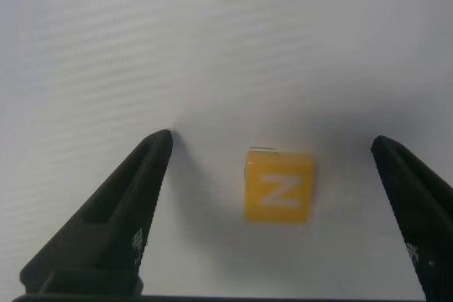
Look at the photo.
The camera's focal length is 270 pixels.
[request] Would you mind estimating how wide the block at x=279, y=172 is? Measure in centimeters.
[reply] The true width of the block at x=279, y=172 is 2.9 centimeters.
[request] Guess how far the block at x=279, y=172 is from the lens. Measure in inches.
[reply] In camera coordinates, the block at x=279, y=172 has a depth of 4.6 inches.
